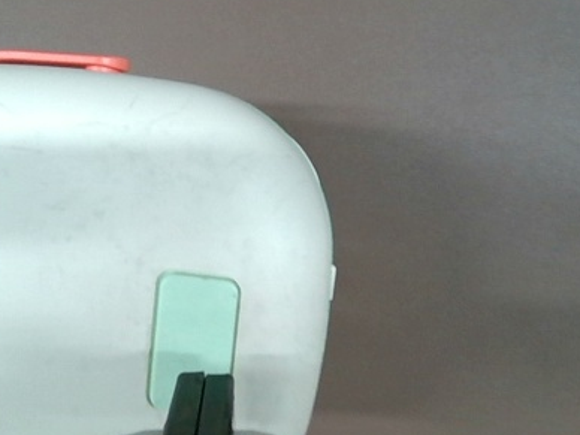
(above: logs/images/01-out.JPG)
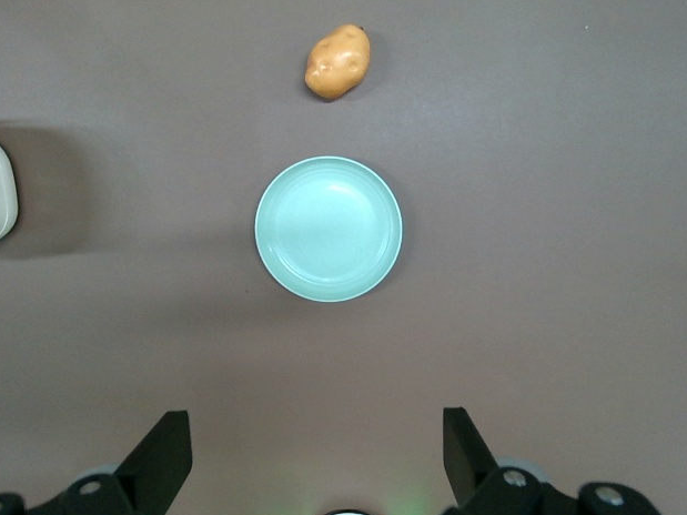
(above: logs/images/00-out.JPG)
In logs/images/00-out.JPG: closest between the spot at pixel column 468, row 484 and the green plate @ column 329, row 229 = spot at pixel column 468, row 484
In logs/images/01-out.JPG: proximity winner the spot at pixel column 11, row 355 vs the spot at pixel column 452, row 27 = spot at pixel column 11, row 355
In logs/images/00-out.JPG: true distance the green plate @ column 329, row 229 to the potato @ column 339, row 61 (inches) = 8.3
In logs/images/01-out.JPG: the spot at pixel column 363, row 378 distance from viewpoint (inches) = 14.4
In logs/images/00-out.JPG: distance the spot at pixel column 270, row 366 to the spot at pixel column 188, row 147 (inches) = 13.2
